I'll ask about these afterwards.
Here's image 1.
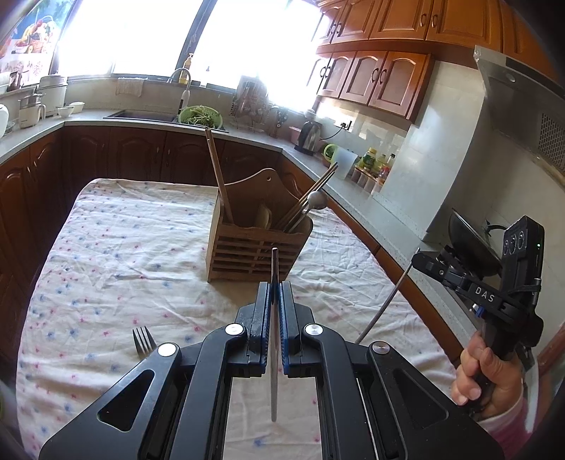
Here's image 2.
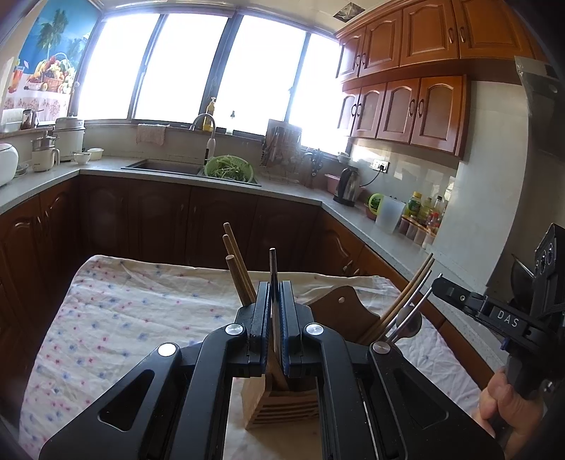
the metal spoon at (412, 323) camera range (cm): 17.5
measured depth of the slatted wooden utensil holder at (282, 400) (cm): 14.1
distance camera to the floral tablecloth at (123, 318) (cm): 27.1
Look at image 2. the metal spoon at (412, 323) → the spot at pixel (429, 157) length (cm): 121.1
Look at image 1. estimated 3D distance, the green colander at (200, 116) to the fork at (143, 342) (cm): 141.8
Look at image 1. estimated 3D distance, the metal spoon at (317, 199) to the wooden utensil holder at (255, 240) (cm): 11.9
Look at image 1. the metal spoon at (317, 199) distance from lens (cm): 34.3
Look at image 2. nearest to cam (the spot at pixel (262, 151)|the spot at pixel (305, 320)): spot at pixel (305, 320)
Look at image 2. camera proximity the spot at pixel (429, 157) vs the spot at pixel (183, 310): spot at pixel (183, 310)
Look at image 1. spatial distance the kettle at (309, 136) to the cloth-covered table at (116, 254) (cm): 137.0
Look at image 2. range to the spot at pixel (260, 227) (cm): 120.2
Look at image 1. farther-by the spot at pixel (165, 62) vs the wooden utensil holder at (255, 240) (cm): 91.0
